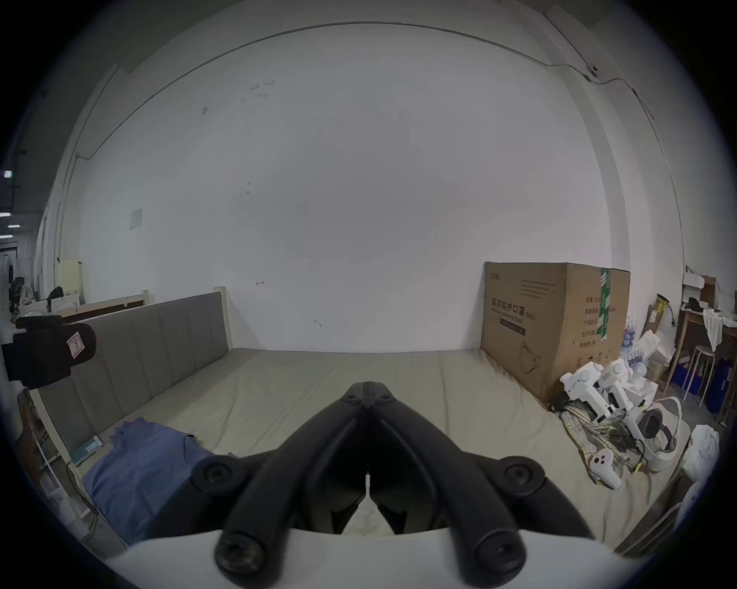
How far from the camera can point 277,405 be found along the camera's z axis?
0.65 meters

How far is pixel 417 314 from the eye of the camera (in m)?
1.14

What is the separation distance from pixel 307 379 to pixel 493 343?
928mm

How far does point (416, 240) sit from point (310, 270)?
0.58 metres

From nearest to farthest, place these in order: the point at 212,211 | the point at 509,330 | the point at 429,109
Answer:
the point at 509,330
the point at 429,109
the point at 212,211

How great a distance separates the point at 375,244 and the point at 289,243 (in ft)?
1.52

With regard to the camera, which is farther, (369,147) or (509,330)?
(369,147)

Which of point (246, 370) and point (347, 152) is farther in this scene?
point (347, 152)

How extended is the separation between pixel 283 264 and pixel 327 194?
1.476 feet

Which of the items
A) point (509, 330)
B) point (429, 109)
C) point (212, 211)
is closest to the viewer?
point (509, 330)

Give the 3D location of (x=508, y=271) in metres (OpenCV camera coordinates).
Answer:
(0.651, -0.110, 0.878)

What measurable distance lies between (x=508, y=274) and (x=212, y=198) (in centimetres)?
174.8

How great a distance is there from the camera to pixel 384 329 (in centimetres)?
115.4

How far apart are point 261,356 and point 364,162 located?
3.932 feet

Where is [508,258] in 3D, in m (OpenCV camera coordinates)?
(0.805, -0.212, 1.080)

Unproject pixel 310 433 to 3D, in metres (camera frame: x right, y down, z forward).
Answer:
(-0.021, 0.051, 0.068)

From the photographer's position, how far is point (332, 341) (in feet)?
3.83

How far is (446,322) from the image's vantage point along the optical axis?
1144mm

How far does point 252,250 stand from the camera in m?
1.12

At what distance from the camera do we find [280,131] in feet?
3.35

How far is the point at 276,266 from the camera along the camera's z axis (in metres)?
1.13

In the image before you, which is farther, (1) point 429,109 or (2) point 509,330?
(1) point 429,109

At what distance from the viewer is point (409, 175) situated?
3.421 ft
